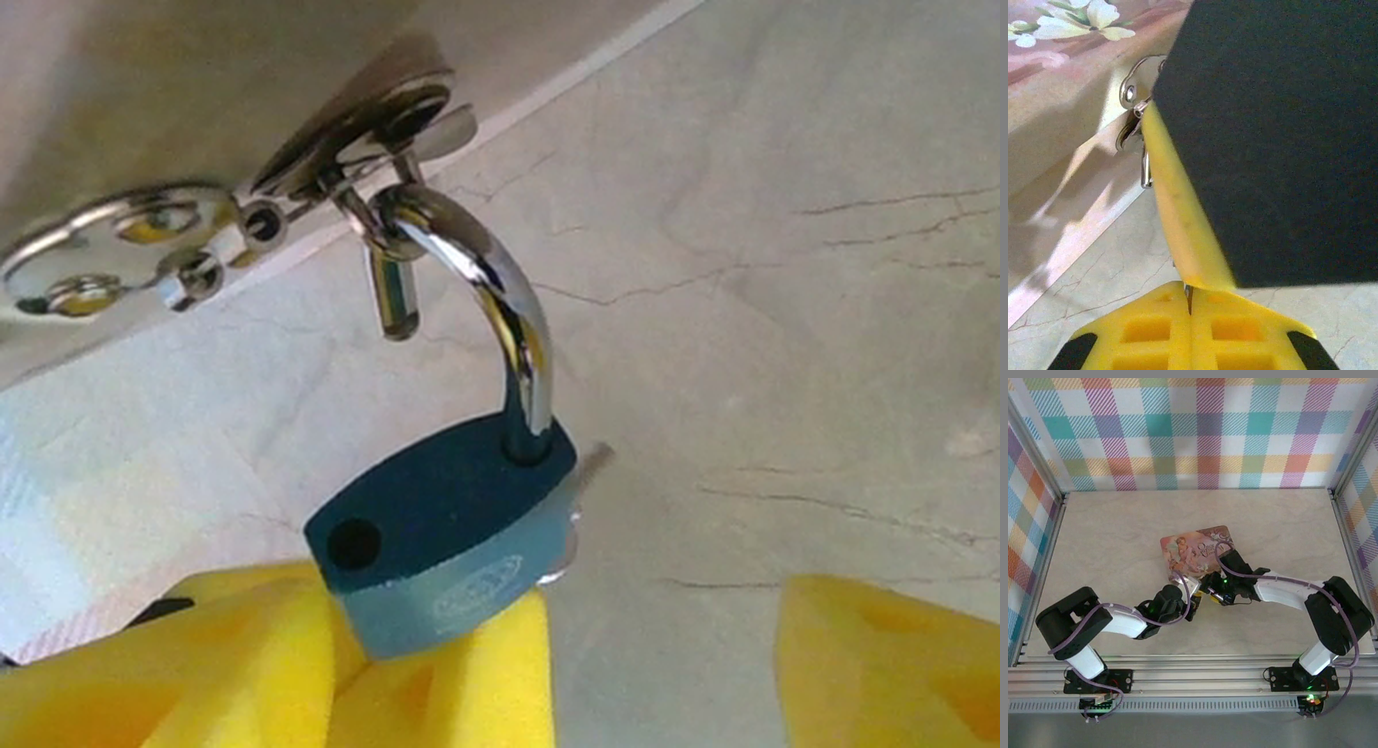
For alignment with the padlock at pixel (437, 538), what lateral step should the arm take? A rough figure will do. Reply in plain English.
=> The sideways correction needed to align the end effector with the padlock at pixel (437, 538) is 1 cm to the left.
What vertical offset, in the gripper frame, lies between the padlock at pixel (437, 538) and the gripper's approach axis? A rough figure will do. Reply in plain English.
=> The up/down offset of the padlock at pixel (437, 538) from the tool axis, in the gripper's own frame, is 2 cm up.
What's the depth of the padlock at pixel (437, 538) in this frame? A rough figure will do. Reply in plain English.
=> The camera sees the padlock at pixel (437, 538) at a depth of 7 cm.
